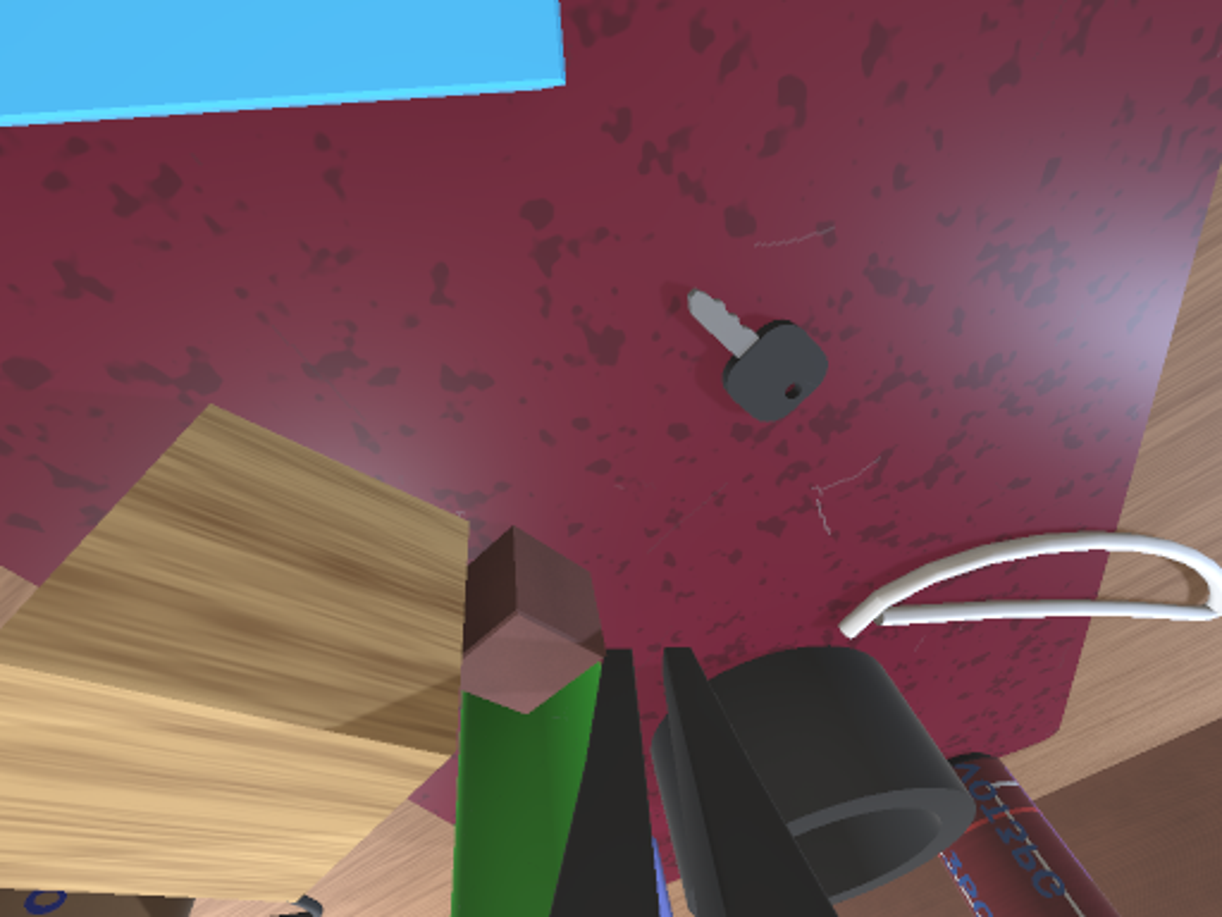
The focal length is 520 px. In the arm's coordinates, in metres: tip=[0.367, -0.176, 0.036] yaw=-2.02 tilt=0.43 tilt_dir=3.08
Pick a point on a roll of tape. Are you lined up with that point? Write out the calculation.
Roll of tape: at (834, 767)
Where the gripper would land: (627, 588)
Error right in the image ≈ 0.054 m
Error up in the image ≈ -0.044 m
Image right, in the arm's axes = (cos(yaw), sin(yaw)) = (cos(-2.02), sin(-2.02)) = (-0.434, -0.901)
Image up, in the arm's axes = (-sin(yaw), cos(yaw)) = (0.901, -0.434)
Move = error right × image right + error up × image up = 0.054 × (-0.434, -0.901) + (-0.044) × (0.901, -0.434) = (-0.063, -0.030) m
Target = tip + move = (0.367, -0.176) + (-0.063, -0.030) = (0.304, -0.206) m
Length of the move = √((-0.063)² + (-0.030)²) = 0.070 m
Lined up (within 0.02 m)? 0.070 ≥ 0.02, so no
